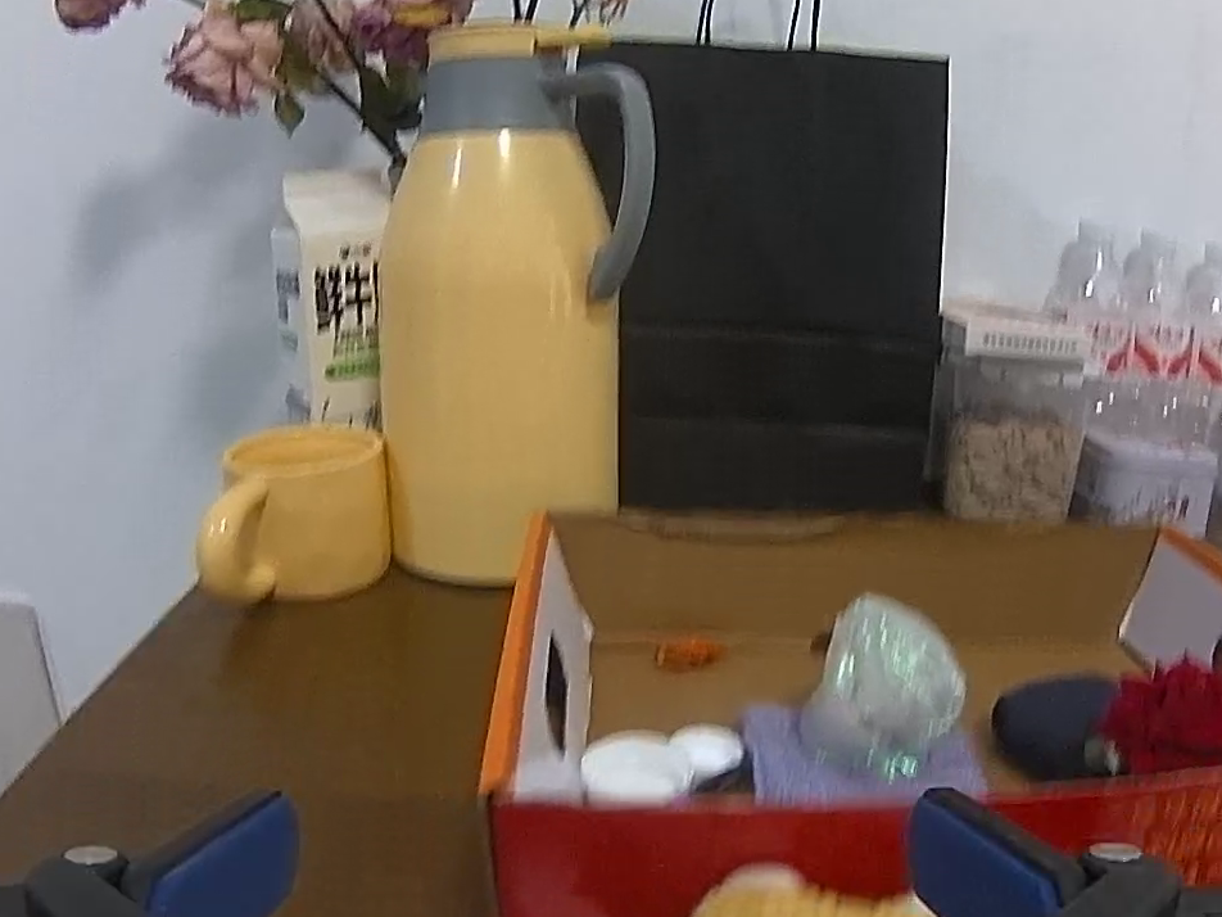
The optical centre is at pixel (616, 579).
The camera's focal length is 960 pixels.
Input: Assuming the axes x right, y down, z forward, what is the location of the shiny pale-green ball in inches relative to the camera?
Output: (4.0, 1.8, 13.2)
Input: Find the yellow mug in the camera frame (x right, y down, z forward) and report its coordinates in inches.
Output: (-6.5, -1.0, 19.6)
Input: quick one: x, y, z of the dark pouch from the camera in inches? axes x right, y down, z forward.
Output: (7.0, 2.5, 13.8)
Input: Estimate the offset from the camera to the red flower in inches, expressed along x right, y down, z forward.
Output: (7.8, 2.1, 11.2)
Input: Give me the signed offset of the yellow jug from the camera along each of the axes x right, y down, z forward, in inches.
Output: (-2.1, -4.5, 19.5)
